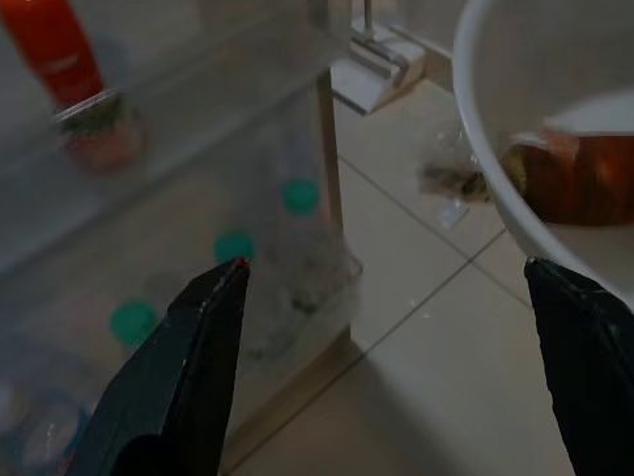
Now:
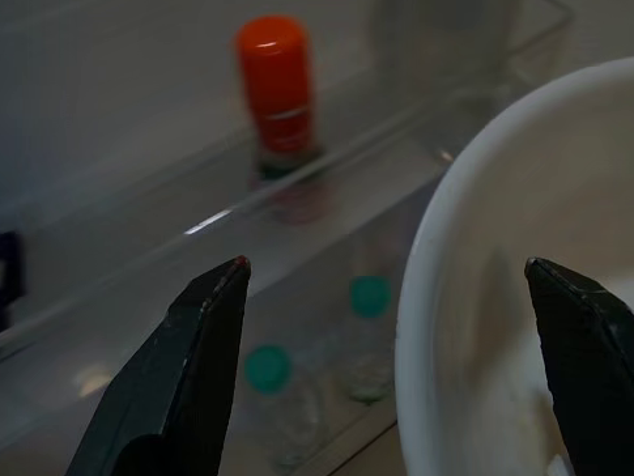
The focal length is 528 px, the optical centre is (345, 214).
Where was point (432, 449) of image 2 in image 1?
moved
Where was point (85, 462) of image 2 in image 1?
on the gripper
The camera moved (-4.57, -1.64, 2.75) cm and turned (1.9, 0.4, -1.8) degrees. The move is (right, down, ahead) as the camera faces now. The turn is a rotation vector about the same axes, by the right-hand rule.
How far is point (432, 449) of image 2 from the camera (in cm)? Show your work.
In image 1: it moved, so can't triangulate
Depth ≈ 10.7 cm
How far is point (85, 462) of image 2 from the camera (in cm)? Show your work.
In image 1: it moves with the camera, so can't triangulate
Depth ≈ 6.3 cm
